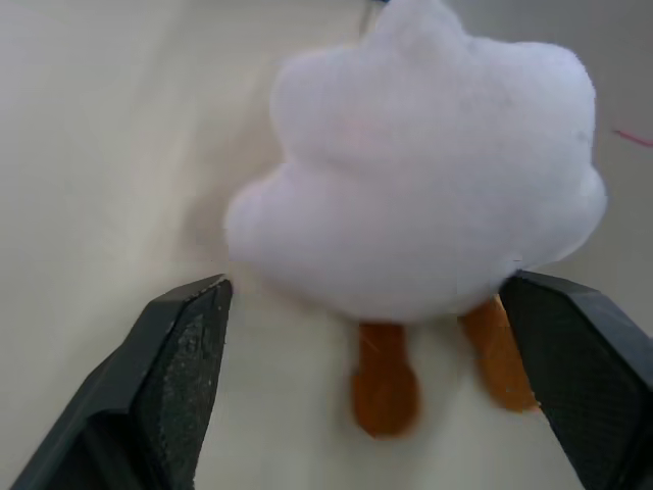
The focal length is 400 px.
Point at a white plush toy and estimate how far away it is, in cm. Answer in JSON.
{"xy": [423, 174], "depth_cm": 8.0}
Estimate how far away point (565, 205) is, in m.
0.086
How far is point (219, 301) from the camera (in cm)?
10.0
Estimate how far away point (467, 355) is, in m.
0.114
